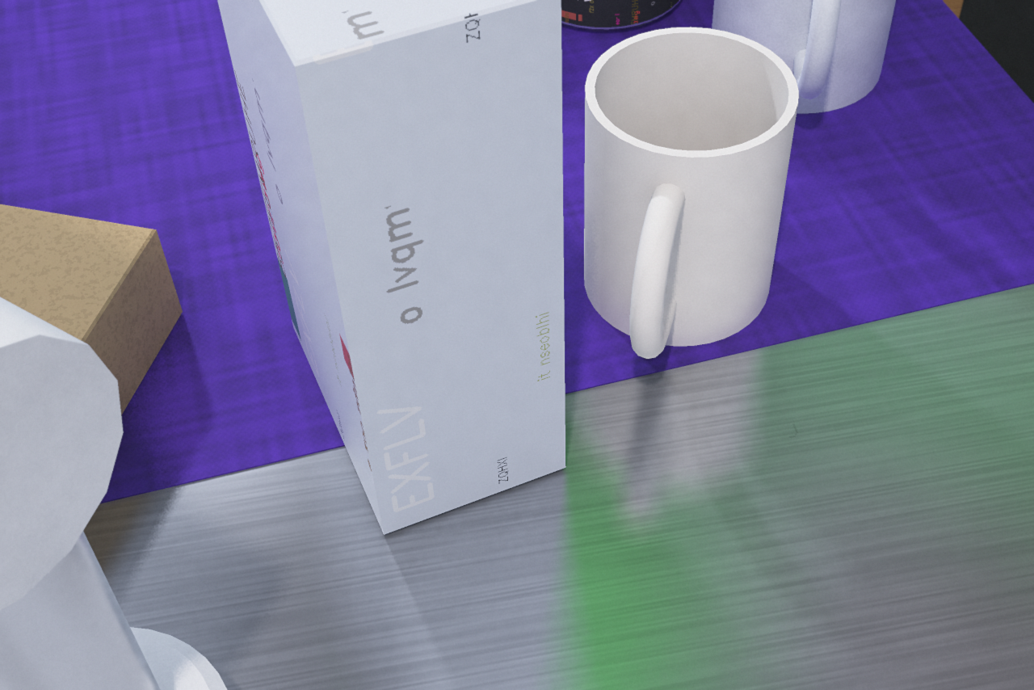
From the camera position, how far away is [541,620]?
38.5 centimetres

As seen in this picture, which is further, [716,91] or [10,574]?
[716,91]

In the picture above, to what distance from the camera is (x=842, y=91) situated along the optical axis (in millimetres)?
532

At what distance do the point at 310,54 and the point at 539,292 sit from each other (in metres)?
0.104

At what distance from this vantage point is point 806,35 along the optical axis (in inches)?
20.06

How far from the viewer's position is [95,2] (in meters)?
0.608

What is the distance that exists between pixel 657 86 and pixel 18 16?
1.051ft

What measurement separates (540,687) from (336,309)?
0.121m

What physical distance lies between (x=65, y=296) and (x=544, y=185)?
17.8cm

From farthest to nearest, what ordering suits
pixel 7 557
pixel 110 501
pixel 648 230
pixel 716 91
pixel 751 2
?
pixel 751 2, pixel 716 91, pixel 110 501, pixel 648 230, pixel 7 557

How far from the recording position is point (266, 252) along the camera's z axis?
492mm

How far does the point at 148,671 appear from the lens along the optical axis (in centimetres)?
31.5

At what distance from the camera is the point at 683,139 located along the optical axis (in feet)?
1.534

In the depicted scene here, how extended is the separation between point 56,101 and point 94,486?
36.3 cm

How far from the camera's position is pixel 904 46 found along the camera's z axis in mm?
565

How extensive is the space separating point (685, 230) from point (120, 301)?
0.182 m

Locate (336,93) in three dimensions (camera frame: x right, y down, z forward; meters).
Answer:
(-0.039, -0.054, 0.286)

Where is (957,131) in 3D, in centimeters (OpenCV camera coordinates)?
(17.5, -8.5, 52.6)

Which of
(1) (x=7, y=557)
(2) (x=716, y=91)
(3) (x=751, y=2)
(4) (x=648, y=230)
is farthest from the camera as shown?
(3) (x=751, y=2)

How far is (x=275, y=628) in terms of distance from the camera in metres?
0.386

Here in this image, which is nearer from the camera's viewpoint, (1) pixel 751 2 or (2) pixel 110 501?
(2) pixel 110 501

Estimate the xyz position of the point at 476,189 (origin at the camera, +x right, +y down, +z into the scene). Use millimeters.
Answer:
(-10, -38, 322)

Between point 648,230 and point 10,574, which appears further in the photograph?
point 648,230
